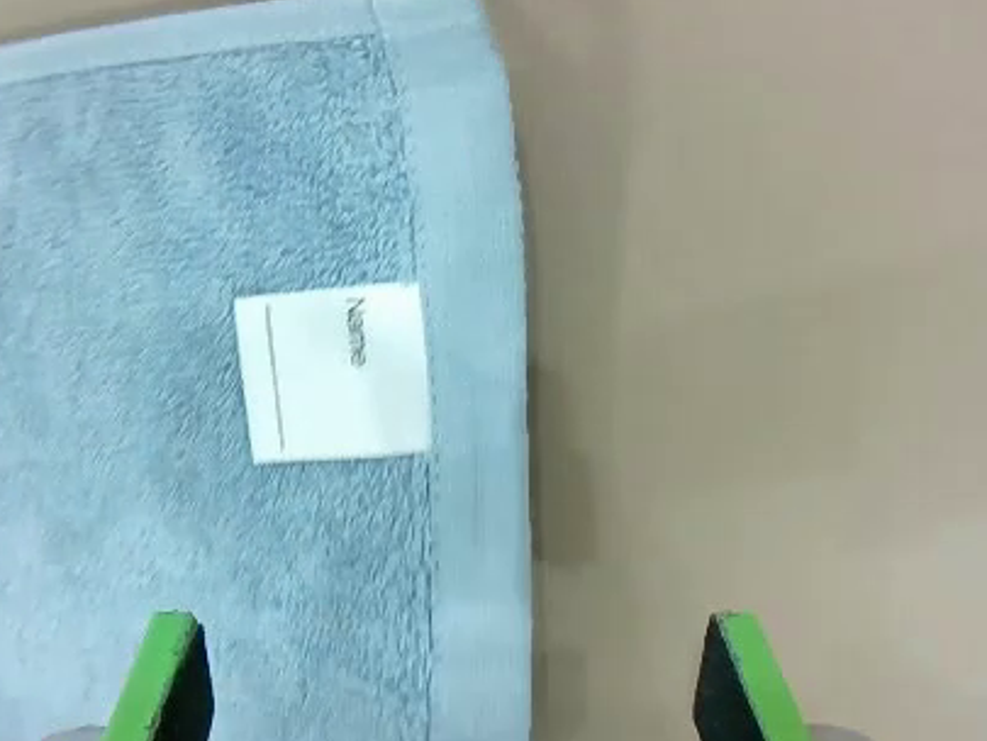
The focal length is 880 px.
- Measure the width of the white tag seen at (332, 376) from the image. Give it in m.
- About 0.04 m
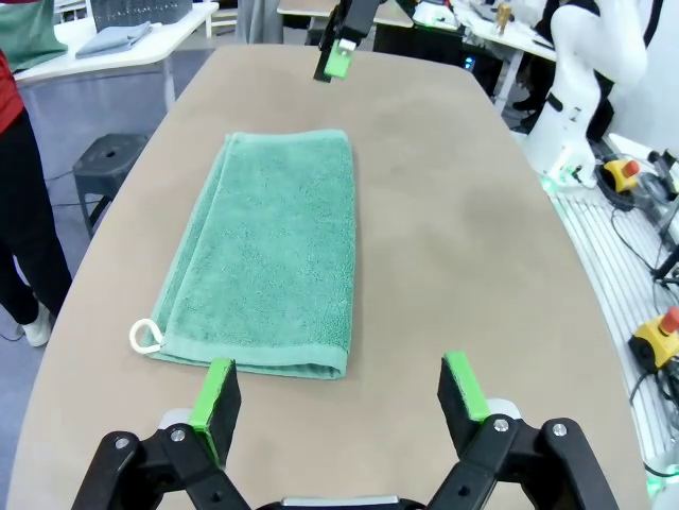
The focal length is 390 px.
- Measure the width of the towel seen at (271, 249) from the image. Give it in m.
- About 0.18 m
